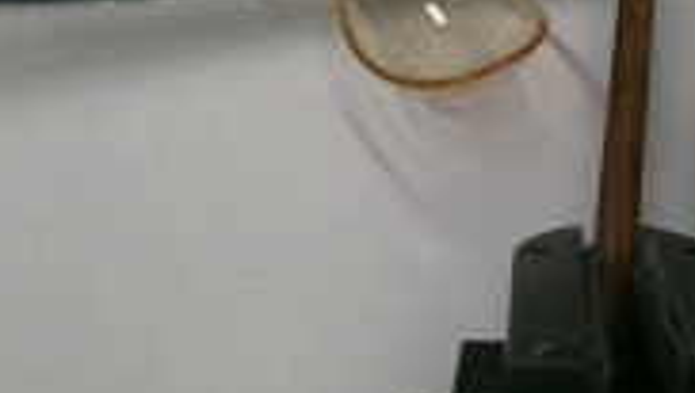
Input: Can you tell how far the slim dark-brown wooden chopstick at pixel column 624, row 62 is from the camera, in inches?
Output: 4.9 in
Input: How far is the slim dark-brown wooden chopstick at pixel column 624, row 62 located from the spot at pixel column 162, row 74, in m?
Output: 0.074 m
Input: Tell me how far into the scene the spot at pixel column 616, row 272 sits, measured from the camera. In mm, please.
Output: 92 mm
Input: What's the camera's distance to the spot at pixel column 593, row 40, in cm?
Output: 13.0 cm
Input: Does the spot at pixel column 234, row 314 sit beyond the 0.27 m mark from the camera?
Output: no
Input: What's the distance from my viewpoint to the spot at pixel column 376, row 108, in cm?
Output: 13.3 cm
